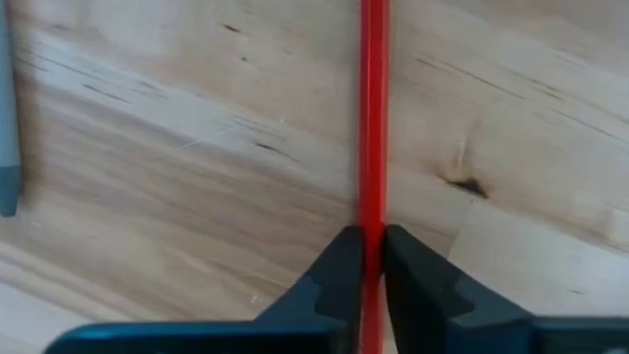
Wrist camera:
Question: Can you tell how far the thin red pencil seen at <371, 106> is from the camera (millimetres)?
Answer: around 96 mm

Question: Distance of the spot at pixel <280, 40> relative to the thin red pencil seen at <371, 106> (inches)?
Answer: around 1.1 in

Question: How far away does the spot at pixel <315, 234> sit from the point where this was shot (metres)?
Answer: around 0.105 m

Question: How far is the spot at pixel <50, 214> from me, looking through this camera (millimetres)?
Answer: around 106 mm

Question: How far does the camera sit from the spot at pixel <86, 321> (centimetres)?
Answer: around 11.1 cm

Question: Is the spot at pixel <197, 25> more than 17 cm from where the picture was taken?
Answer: no

